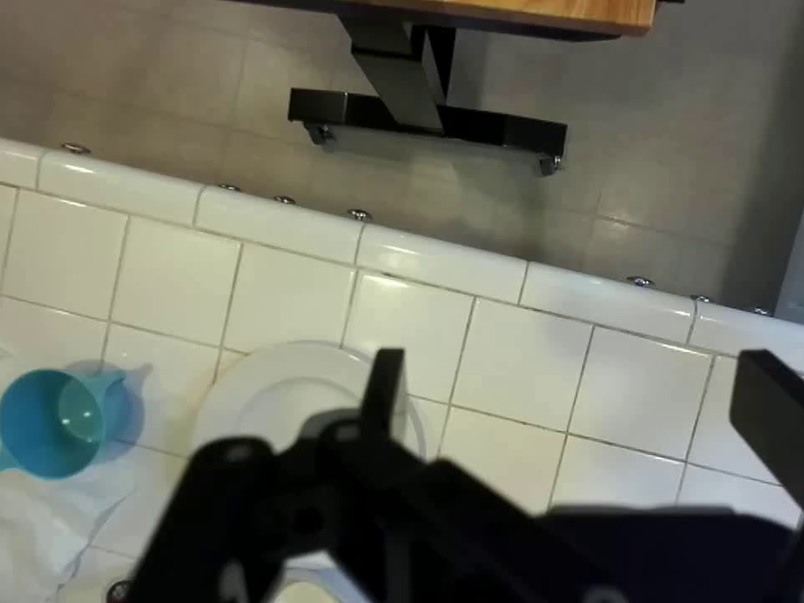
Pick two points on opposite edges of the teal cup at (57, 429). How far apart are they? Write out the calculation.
True size ≈ 9.5 cm
Edges: (56, 478), (59, 370)
Size in the image = √((59 - 56)² + (478 - 370)²) = 108 px
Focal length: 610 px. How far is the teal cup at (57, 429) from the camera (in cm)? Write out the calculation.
Depth = focal length × true size / size in the image = 610 × 9.5 / 108 = 53.7 cm
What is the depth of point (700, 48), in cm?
143.1
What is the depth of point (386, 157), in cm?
150.7
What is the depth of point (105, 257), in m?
0.581
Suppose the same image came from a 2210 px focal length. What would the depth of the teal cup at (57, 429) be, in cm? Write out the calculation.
Depth = focal length × true size / size in the image = 2210 × 9.5 / 108 = 194.4 cm
